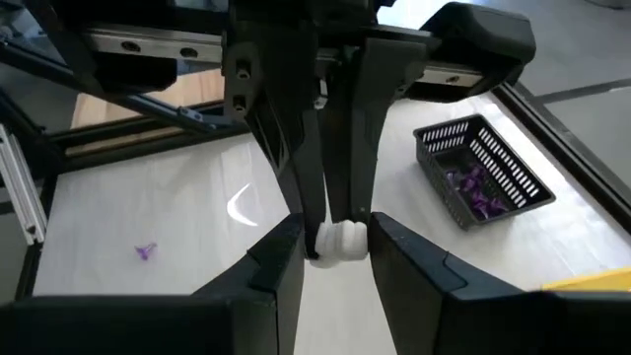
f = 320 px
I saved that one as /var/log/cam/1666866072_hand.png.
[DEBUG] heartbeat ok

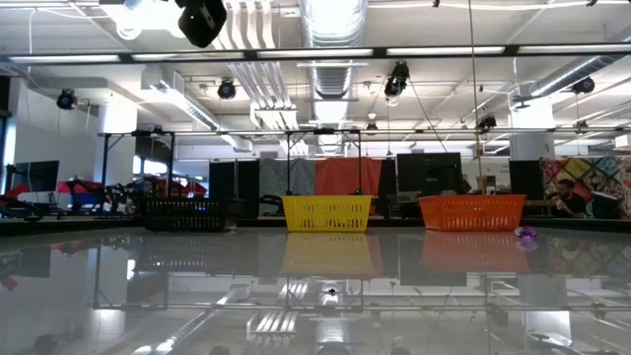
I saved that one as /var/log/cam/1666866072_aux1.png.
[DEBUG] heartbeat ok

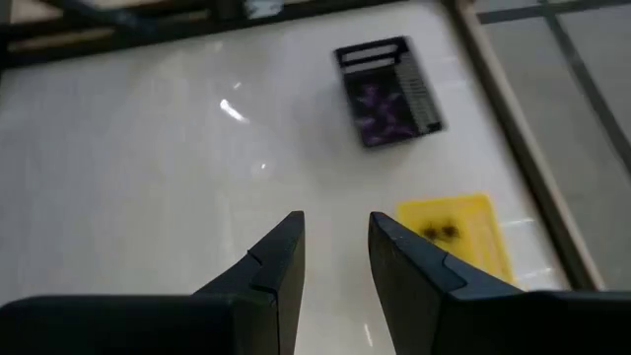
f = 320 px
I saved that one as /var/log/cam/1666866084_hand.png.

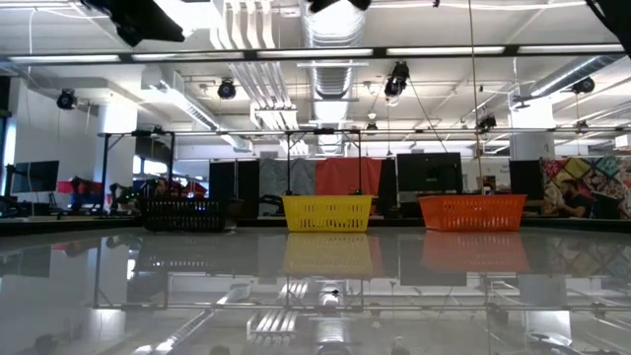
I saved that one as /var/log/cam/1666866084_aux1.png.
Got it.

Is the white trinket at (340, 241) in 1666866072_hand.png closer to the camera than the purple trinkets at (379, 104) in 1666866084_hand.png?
yep
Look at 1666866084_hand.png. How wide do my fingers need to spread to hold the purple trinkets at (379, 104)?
~8 centimetres
